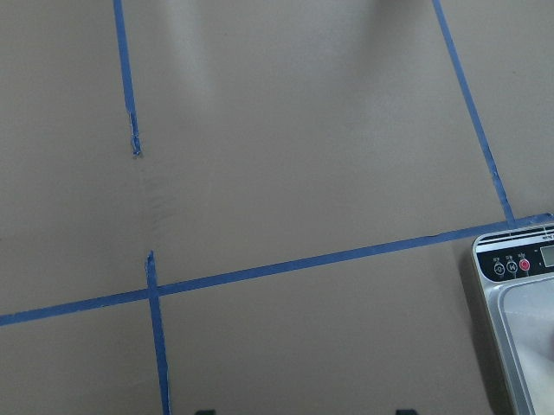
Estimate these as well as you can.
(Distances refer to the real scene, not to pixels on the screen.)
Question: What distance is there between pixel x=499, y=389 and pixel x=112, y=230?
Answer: ~0.431 m

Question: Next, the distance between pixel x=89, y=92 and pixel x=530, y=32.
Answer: ~0.557 m

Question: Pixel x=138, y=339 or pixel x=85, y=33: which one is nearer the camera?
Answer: pixel x=138, y=339

